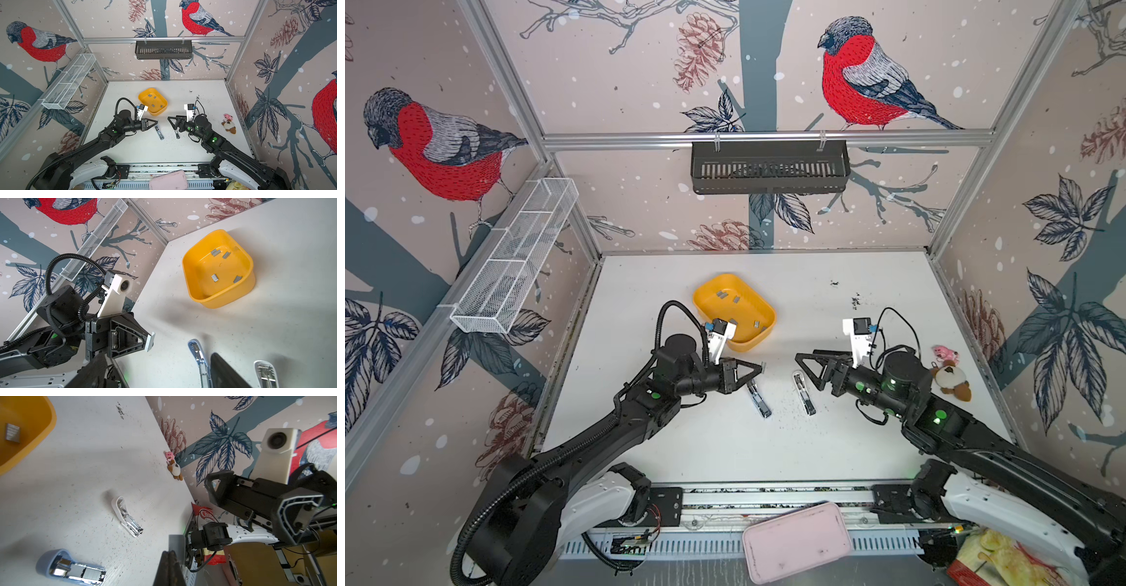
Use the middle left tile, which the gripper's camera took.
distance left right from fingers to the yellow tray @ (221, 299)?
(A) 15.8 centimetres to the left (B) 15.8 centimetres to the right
(B) 15.8 centimetres to the right

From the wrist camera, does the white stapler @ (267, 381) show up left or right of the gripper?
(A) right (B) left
(A) right

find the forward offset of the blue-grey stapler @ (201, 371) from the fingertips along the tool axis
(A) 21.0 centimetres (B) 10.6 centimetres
(B) 10.6 centimetres

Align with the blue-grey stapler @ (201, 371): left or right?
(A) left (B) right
(B) right

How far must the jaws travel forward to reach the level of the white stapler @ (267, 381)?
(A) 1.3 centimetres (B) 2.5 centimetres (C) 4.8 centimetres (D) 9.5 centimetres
(C) 4.8 centimetres

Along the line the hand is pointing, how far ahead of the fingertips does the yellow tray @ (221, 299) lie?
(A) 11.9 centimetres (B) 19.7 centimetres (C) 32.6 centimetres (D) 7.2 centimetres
(B) 19.7 centimetres

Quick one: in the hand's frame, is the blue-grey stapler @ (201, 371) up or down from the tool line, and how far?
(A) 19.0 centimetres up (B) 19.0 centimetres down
(B) 19.0 centimetres down

